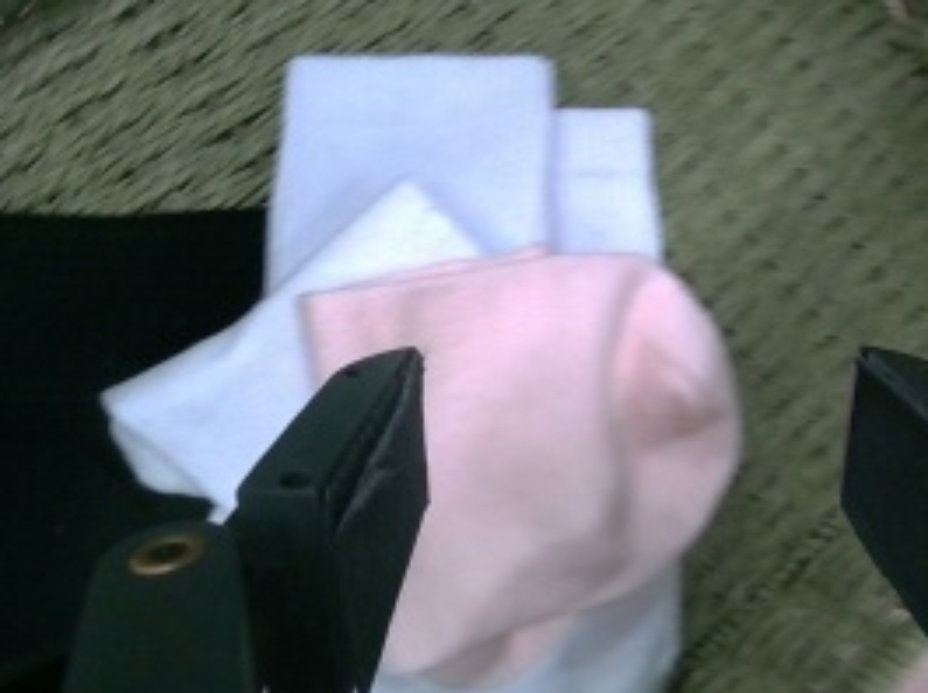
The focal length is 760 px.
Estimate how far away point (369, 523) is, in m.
0.080
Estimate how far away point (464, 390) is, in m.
0.161
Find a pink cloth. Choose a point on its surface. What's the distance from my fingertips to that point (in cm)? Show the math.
Where the fingertips would meet: at (629, 404), depth ≈ 11.4 cm
Pink cloth: at (583, 404), depth ≈ 16.7 cm
Forward = object depth − fingertip depth = 16.7 − 11.4 = 5.3 cm
Right of the fingertips ≈ -0.6 cm
Down from the fingertips ≈ 0.4 cm
Distance = √(forward² + right² + down²) = √(5.3² + (-0.6)² + 0.4²) = 5.3 cm
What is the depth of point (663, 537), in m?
0.183
